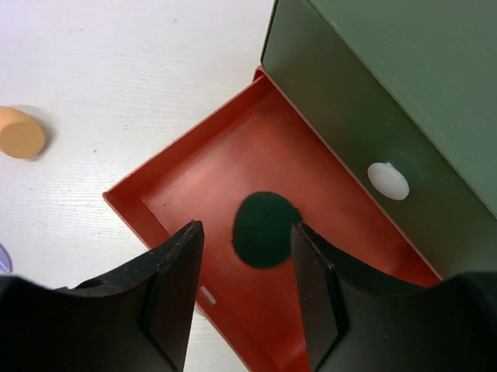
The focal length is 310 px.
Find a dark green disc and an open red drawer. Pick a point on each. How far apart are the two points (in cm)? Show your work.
Dark green disc: pixel (263, 230), depth ≈ 24.0 cm
Open red drawer: pixel (194, 177), depth ≈ 24.2 cm
Gap in the image plane ≈ 6.8 cm
Depth gap = 24.2 − 24.0 = 0.2 cm
Distance = √(gap in the image plane² + depth gap²) = √(6.8² + 0.2²) = 6.8 cm
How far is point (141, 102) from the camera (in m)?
0.32
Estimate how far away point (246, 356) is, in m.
0.18
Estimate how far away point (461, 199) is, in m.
0.12
